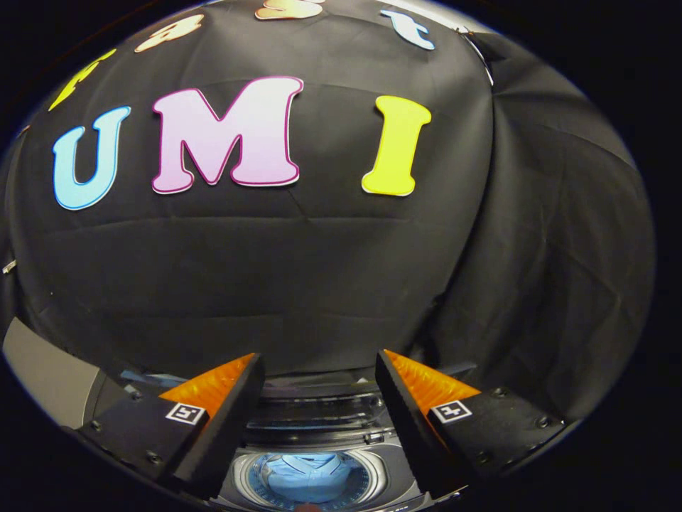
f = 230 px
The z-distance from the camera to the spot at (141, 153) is 0.337 meters.
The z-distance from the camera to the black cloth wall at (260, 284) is 0.581 meters.
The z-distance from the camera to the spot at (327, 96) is 0.408 meters.
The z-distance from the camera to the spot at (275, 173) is 0.468 meters.
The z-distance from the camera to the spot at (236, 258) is 0.531 meters.
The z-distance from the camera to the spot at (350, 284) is 0.653 meters.
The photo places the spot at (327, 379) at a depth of 0.889 meters.
